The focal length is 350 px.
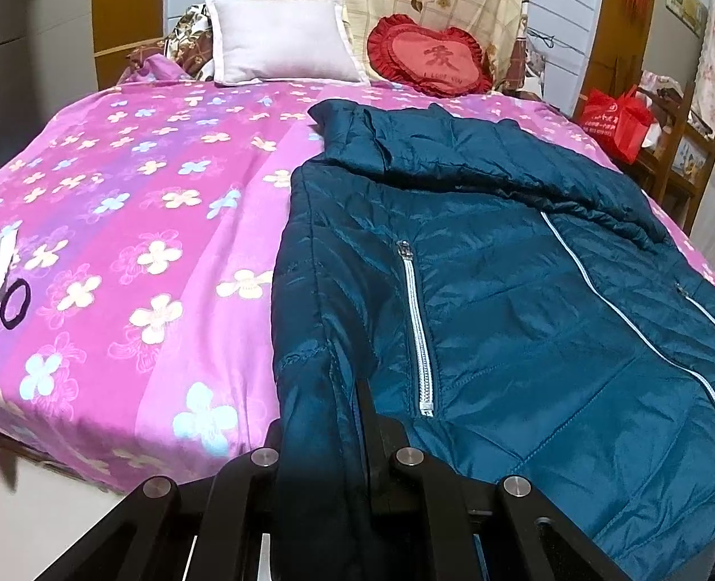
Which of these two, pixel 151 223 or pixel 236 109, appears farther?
pixel 236 109

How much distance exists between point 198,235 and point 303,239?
13.0 cm

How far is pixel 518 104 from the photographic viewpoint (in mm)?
997

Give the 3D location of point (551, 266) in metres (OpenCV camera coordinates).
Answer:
(0.173, -0.023, 0.276)

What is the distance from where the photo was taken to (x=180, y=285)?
0.225m

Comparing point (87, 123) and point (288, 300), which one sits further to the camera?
point (87, 123)

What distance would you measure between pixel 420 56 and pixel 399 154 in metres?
0.955

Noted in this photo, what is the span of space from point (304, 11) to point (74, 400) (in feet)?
3.571

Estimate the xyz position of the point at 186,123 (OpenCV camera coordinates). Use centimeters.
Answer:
(-28.1, -28.7, 49.0)

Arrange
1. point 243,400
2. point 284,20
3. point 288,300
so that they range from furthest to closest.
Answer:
point 284,20, point 243,400, point 288,300

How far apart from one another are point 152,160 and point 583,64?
1.701 m

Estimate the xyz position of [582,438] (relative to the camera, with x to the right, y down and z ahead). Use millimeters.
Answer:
(123, 77, 147)

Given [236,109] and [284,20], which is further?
[284,20]

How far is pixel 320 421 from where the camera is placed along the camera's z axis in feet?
0.312

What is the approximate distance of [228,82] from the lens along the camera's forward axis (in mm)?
702

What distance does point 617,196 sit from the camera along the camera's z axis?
1.175ft

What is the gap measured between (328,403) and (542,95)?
1.609 meters

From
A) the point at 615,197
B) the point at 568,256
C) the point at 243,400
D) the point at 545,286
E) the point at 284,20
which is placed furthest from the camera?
the point at 284,20

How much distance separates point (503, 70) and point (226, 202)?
1.207m

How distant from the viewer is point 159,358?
181 mm

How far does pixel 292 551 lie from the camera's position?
60mm

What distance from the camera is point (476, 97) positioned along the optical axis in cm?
99.1

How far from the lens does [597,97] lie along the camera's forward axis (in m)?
1.128
